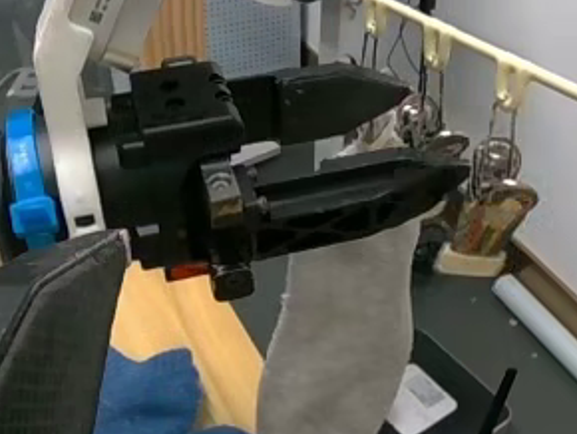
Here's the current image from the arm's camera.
Looking at this photo, what's the depth of the spot at pixel (225, 94) in centimetres? Answer in a sentence.
Seen from the camera, the spot at pixel (225, 94) lies at a depth of 21.4 cm.

Give the depth of the spot at pixel (369, 399) relative to the camera. Measure in centimetres. Answer in a sentence.
The range from the camera to the spot at pixel (369, 399) is 33.6 cm.

quick check: the spot at pixel (154, 357) or the light grey sock at (341, 329) closer to cam? Answer in a sentence.
Of the spot at pixel (154, 357) and the light grey sock at (341, 329), the one in front from the camera's view is the light grey sock at (341, 329).

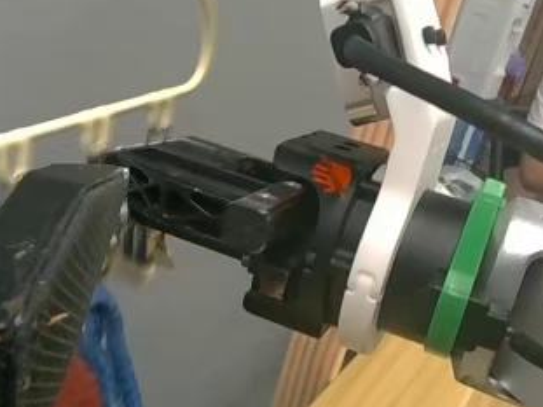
Looking at this photo, what's the depth of the spot at pixel (49, 193) in centimetres? Answer in a sentence.
Seen from the camera, the spot at pixel (49, 193) lies at a depth of 8.0 cm.

Give the depth of the spot at pixel (378, 201) relative to the camera. Measure in centimetres. Answer in a sentence.
The range from the camera to the spot at pixel (378, 201) is 20.2 cm.

quick check: the spot at pixel (381, 310) or the spot at pixel (54, 393) closer to cam? Answer in a sentence.
Of the spot at pixel (381, 310) and the spot at pixel (54, 393), the one in front from the camera's view is the spot at pixel (54, 393).

